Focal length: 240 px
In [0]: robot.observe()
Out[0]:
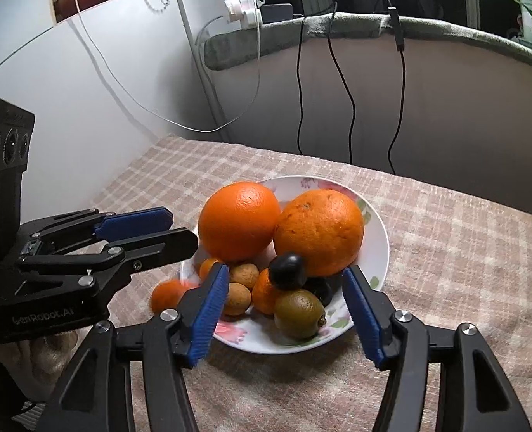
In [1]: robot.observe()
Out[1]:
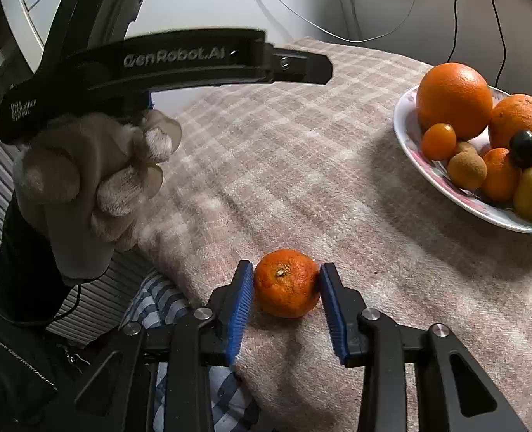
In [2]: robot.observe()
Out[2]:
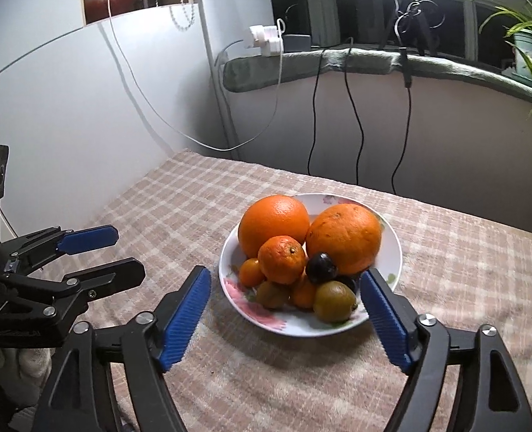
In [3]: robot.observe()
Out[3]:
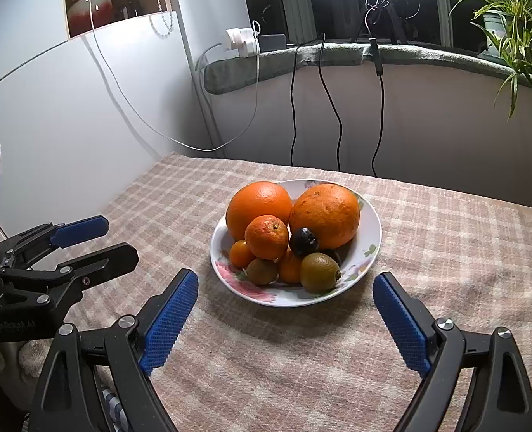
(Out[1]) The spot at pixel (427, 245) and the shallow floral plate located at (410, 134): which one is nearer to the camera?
Should be the spot at pixel (427, 245).

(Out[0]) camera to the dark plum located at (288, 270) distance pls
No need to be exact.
0.15 m.

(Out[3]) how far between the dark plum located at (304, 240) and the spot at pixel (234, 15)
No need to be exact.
That's roughly 0.80 m.

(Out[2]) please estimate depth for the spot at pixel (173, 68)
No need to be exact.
0.47 m from the camera.

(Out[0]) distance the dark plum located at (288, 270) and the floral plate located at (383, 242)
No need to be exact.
Best guess: 0.08 m.

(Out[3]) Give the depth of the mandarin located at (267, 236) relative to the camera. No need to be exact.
Roughly 0.20 m.

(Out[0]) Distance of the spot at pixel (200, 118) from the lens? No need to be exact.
Around 0.60 m.

